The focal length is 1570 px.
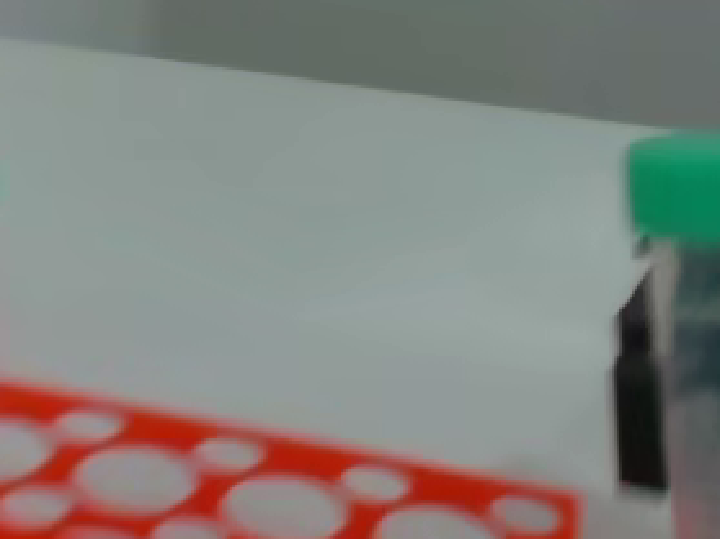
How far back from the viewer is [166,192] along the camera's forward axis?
66.5 centimetres

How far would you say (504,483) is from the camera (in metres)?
0.392

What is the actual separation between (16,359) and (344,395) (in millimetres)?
112

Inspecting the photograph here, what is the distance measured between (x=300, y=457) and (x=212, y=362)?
0.157m

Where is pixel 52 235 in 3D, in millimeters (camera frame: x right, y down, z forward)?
(-122, -13, 619)

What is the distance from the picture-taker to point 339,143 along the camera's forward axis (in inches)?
28.92

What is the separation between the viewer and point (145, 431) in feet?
1.300

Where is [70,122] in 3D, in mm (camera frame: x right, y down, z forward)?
(-134, -68, 721)

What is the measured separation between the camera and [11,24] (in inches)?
36.04

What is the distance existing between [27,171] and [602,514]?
301 mm

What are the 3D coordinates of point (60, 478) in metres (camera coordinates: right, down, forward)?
(-0.073, 0.051, 0.383)

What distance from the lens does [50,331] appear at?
0.555 m

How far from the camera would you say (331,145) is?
73.0 cm

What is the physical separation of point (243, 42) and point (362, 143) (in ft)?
1.570

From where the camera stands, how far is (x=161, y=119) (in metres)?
0.736

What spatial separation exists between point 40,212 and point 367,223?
0.447ft

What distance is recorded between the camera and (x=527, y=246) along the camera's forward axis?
657 millimetres

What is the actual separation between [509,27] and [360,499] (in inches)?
32.32
